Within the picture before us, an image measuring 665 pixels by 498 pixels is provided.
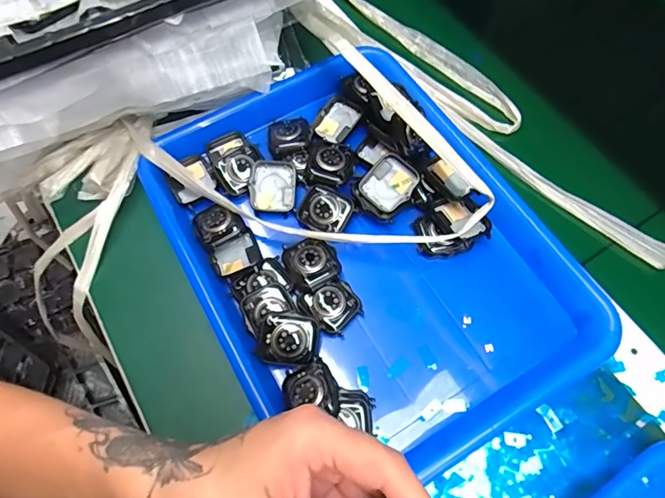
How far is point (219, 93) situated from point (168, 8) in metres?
0.087

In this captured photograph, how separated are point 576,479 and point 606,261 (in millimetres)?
499

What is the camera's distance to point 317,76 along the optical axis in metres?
0.420

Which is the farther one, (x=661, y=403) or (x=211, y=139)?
(x=211, y=139)

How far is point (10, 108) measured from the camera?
321 millimetres

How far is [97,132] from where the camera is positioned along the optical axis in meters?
0.410

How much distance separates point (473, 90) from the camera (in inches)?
17.43

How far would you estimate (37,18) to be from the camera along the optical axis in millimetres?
309

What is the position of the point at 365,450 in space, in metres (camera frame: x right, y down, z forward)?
(0.014, 0.088, 0.201)

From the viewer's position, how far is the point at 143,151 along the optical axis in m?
0.391

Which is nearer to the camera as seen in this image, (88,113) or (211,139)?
(88,113)

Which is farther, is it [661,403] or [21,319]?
[21,319]

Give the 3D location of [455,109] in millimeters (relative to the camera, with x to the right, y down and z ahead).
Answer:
(114, -130, 428)

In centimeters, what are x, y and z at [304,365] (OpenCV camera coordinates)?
(-2.0, 8.2, 32.6)

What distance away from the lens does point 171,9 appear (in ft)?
1.071

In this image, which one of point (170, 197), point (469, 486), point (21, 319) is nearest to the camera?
point (469, 486)

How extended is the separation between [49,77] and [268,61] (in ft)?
0.529

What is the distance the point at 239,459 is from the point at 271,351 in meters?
0.118

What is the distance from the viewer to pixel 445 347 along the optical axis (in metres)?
0.340

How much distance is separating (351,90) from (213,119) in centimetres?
12.5

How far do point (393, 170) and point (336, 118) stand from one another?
3.16 inches

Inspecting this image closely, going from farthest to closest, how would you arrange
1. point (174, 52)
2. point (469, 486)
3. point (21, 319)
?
point (21, 319) → point (174, 52) → point (469, 486)

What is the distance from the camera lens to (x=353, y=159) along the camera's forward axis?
0.389m
